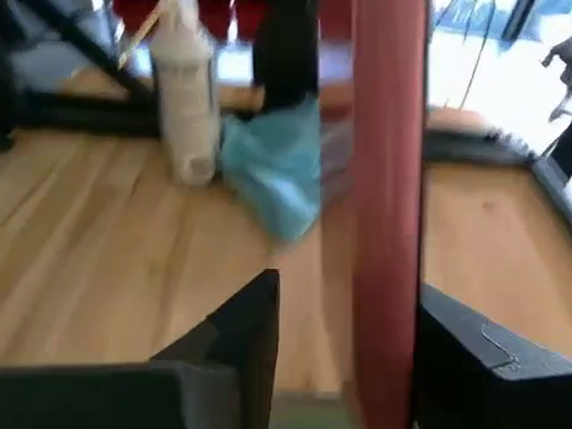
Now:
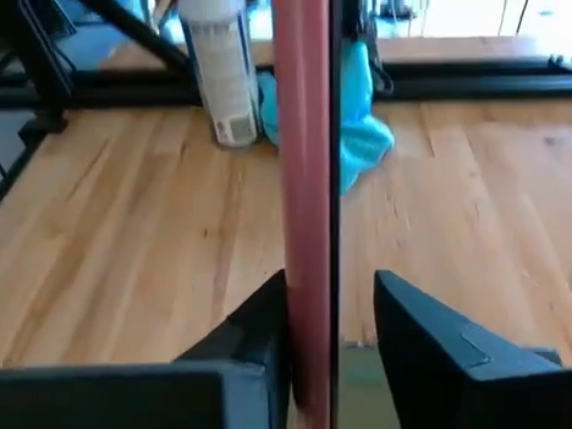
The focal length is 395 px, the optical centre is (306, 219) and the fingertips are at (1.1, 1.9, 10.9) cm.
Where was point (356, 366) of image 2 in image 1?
[294, 418]
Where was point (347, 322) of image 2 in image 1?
[286, 369]
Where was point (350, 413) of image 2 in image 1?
out of view
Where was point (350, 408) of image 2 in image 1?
out of view
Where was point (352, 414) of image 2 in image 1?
out of view
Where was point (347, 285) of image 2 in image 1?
[290, 333]
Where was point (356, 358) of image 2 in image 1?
[294, 410]
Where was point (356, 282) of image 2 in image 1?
[299, 331]
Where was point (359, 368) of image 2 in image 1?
[297, 420]
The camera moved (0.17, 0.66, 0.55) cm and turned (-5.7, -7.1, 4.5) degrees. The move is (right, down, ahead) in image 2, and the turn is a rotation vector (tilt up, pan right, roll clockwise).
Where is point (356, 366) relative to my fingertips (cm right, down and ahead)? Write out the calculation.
In image 1: (294, 418)
Lens distortion: small
With the camera's turn undone = (294, 418) rotated by (5.7, 7.1, -4.5) degrees = (356, 370)
Disparity in y = 370 − 366 = 4 px, too small to triangulate
Depth ≈ 28.6 cm
Right of the camera = (x − centre x) × depth / focal length = (356 − 306) × 28.6 / 395 = 3.6 cm
Down from the camera = (y − centre y) × depth / focal length = (366 − 219) × 28.6 / 395 = 10.6 cm
Offset = (right, down, depth) − fingertips = (3.6, 10.6, 28.6) − (1.1, 1.9, 10.9) = (2.5, 8.7, 17.7) cm
Would closing now pinch that exact spot? no
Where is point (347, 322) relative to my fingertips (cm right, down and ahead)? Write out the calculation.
In image 1: (286, 369)
Lens distortion: small
With the camera's turn undone = (286, 369) rotated by (5.7, 7.1, -4.5) degrees = (345, 325)
Disparity in y = 325 − 322 = 3 px, too small to triangulate
Depth ≈ 33.5 cm
Right of the camera = (x − centre x) × depth / focal length = (347 − 306) × 33.5 / 395 = 3.5 cm
Down from the camera = (y − centre y) × depth / focal length = (322 − 219) × 33.5 / 395 = 8.7 cm
Offset = (right, down, depth) − fingertips = (3.5, 8.7, 33.5) − (1.1, 1.9, 10.9) = (2.4, 6.8, 22.6) cm
Would closing now pinch that exact spot? no
